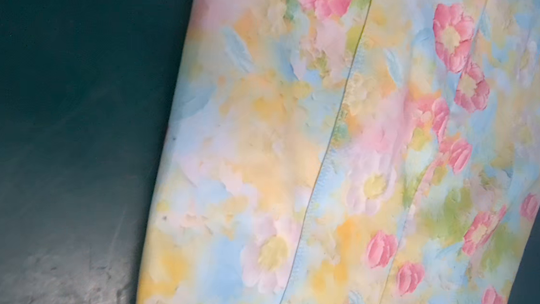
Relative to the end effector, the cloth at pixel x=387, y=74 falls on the right.
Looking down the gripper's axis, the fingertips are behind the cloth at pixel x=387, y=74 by 158 millimetres.
